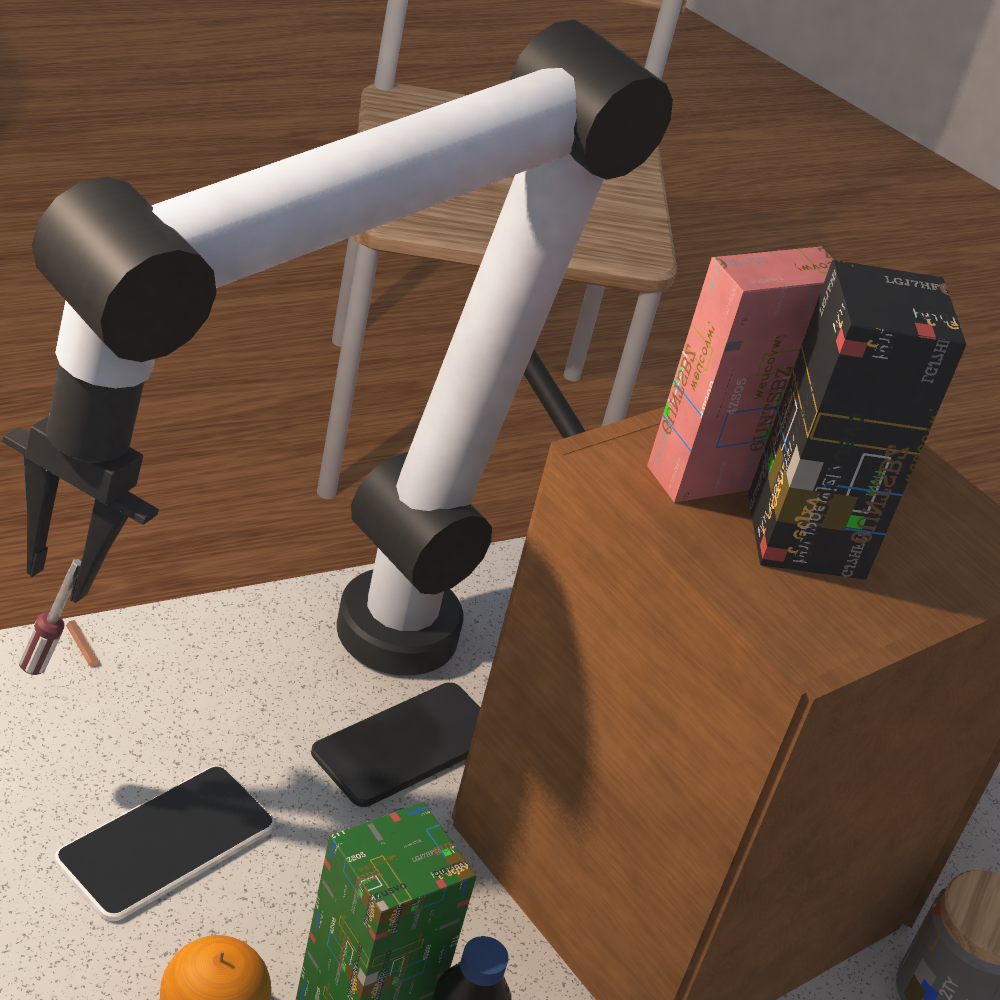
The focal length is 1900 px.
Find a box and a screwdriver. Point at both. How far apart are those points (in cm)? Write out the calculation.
Box: pixel (853, 418), depth ≈ 114.2 cm
Screwdriver: pixel (47, 629), depth ≈ 135.7 cm
Offset across the image ≈ 55.5 cm
Depth offset = 135.7 - 114.2 = 21.5 cm
Distance = sqrt(offset across the image^2 + depth offset^2) = sqrt(55.5^2 + 21.5^2) = 59.5 cm
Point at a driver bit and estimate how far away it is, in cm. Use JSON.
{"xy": [82, 643], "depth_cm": 157.4}
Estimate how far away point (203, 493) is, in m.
2.699
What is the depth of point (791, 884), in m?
1.305
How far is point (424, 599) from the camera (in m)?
1.599
